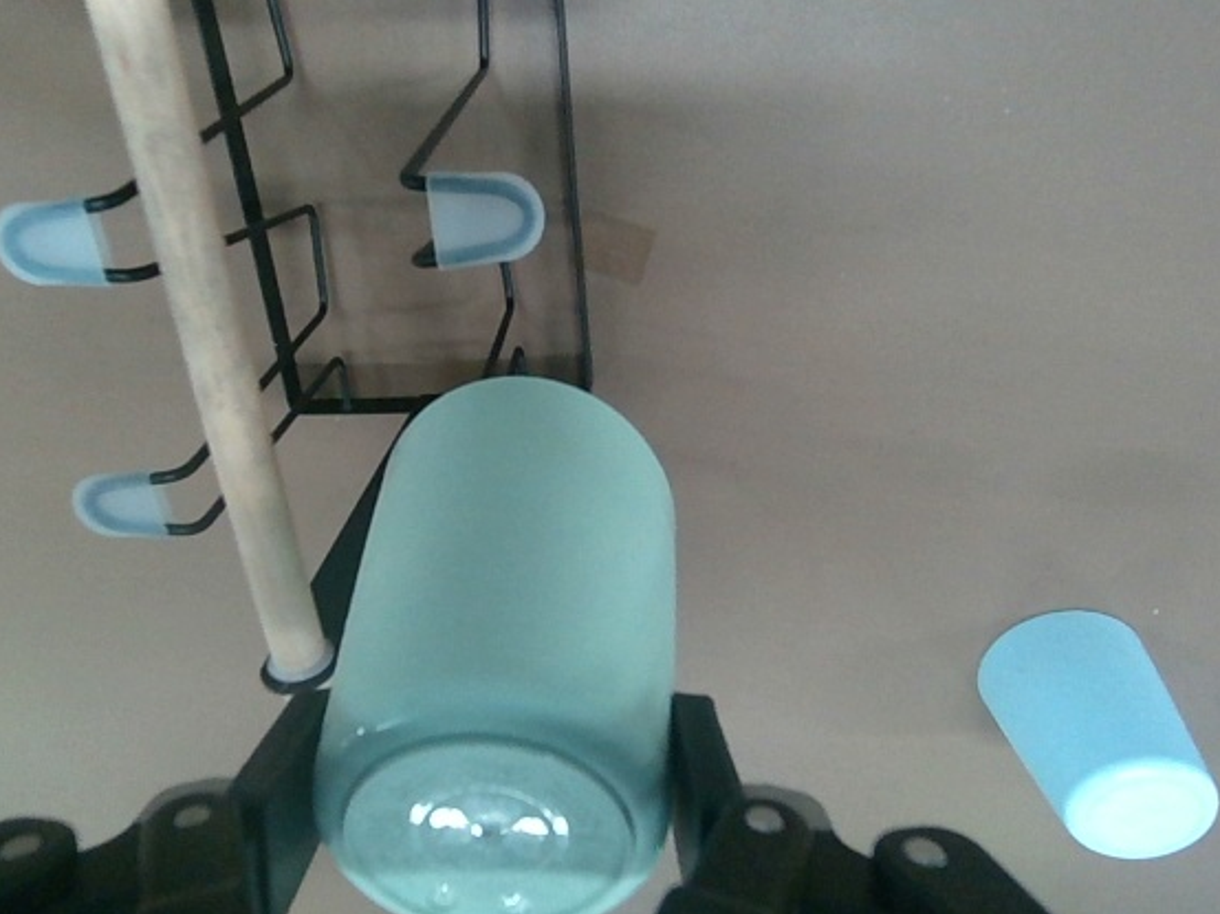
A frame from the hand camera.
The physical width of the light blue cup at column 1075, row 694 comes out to 0.07 m.
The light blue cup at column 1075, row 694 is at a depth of 0.36 m.
